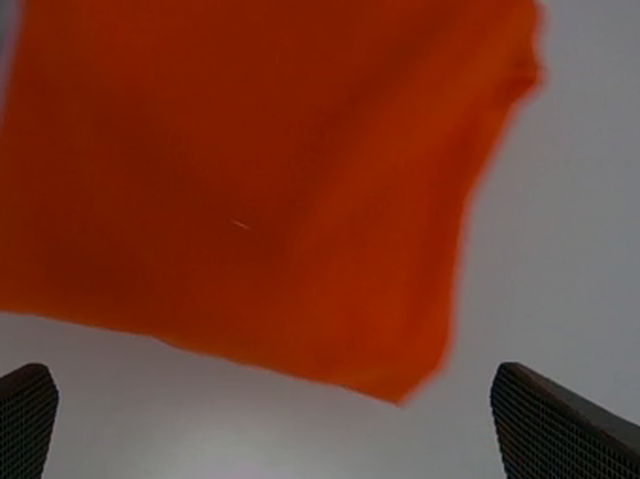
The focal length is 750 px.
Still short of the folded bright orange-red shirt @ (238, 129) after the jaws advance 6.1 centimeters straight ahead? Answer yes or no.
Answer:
Yes
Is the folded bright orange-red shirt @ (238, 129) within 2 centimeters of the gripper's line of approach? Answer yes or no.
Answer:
No
